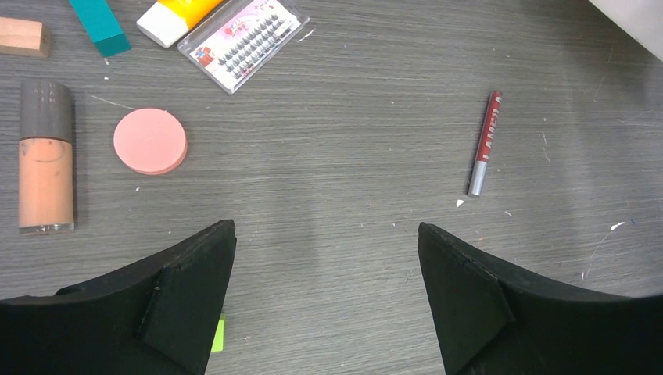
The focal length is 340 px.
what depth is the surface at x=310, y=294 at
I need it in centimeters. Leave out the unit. 31.0
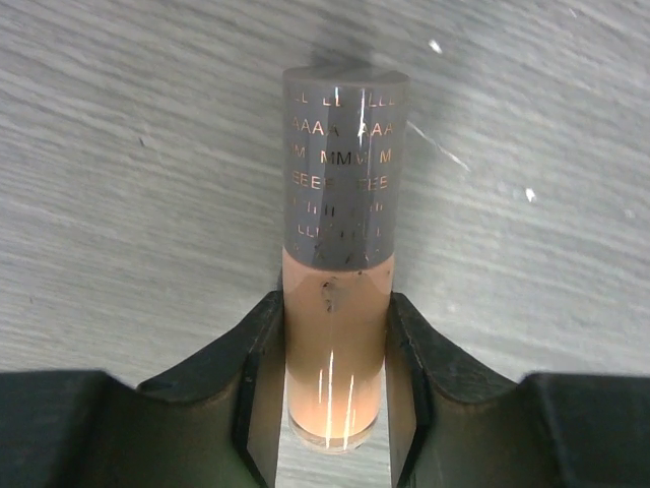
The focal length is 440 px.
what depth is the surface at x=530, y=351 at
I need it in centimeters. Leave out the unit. 16.9
